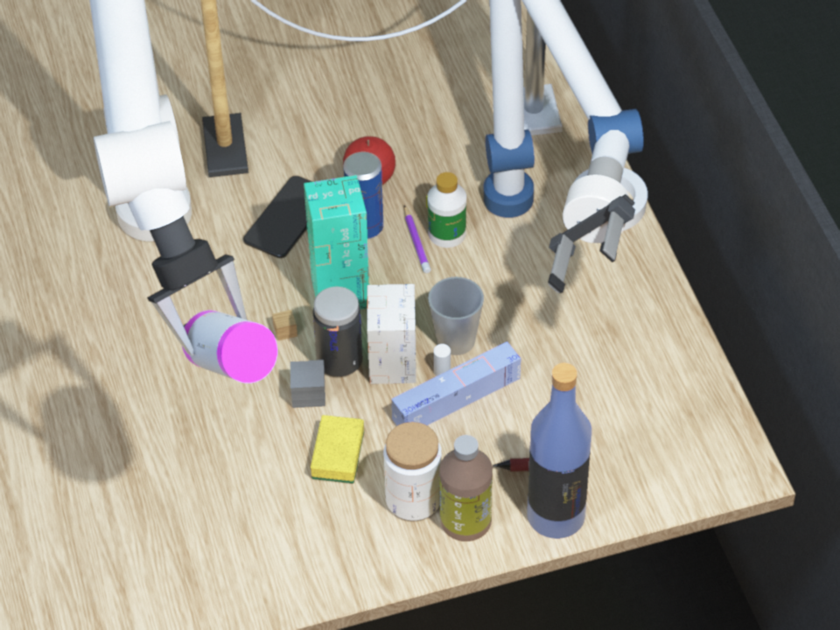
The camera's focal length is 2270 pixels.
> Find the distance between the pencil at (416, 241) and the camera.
10.6 ft
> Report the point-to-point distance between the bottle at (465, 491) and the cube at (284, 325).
1.4 ft
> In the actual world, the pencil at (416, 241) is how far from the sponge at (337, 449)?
1.3 ft
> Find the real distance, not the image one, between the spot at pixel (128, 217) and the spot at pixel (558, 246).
2.4 ft
